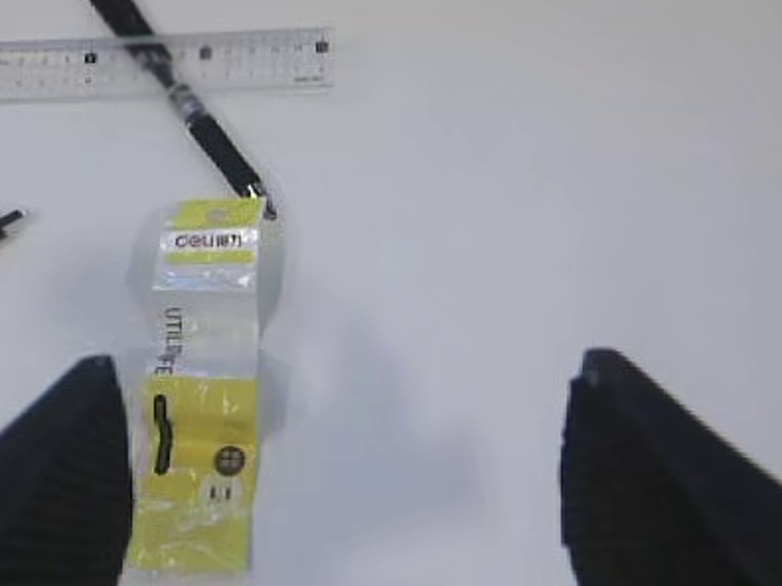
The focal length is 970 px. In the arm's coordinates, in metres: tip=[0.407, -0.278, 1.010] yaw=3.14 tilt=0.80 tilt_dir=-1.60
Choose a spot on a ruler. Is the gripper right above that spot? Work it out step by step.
Ruler: at (6, 72)
Going straight down, the gripper lands at: (317, 498)
Offset right in the picture: about -0.132 m
Offset up in the picture: about 0.179 m
Picture right, in the arm's axes = (cos(yaw), sin(yaw)) = (cos(3.14), sin(3.14)) = (-1.000, 0.002)
Picture up, in the arm's axes = (-sin(yaw), cos(yaw)) = (-0.002, -1.000)
Move = offset right * picture right + offset up * picture up = -0.132 * (-1.000, 0.002) + 0.179 * (-0.002, -1.000) = (0.132, -0.179) m
Goal = tip + move = (0.407, -0.278) + (0.132, -0.179) = (0.539, -0.457) m
Distance to move = sqrt(0.132^2 + (-0.179)^2) = 0.222 m
Lined up (within 0.02 m)? 0.222 >= 0.02, so no
